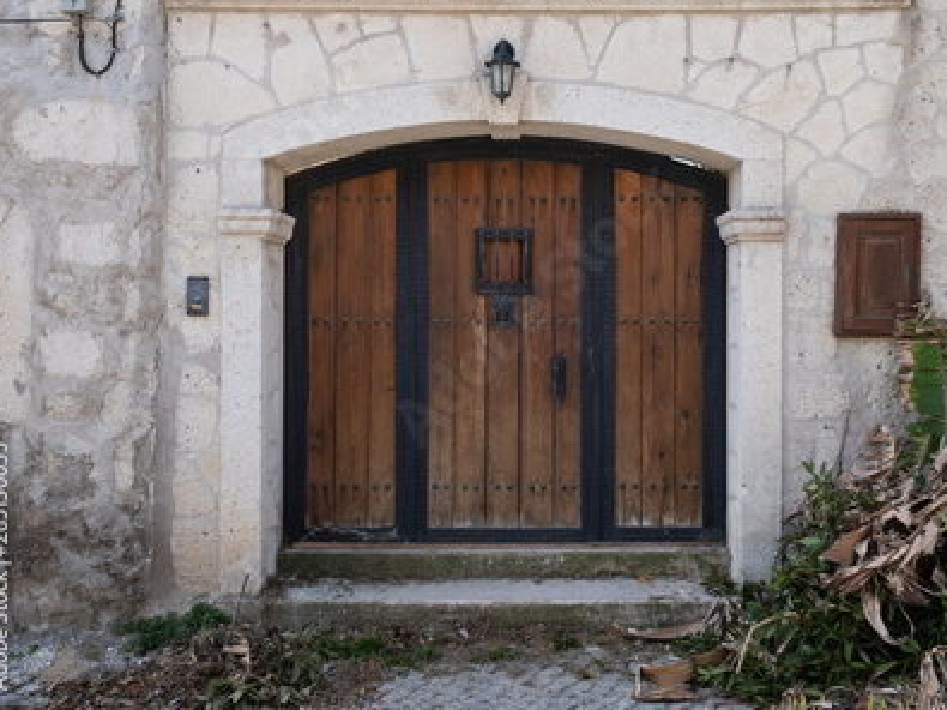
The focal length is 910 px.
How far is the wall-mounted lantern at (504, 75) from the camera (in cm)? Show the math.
Opposite edges: (510, 42), (493, 95)
Actual size ≈ 26.5 cm
Apparent size = √((510 - 493)² + (95 - 42)²) = 56 px
Depth = focal length · actual size / apparent size = 910 · 26.5 / 56 = 430.6 cm
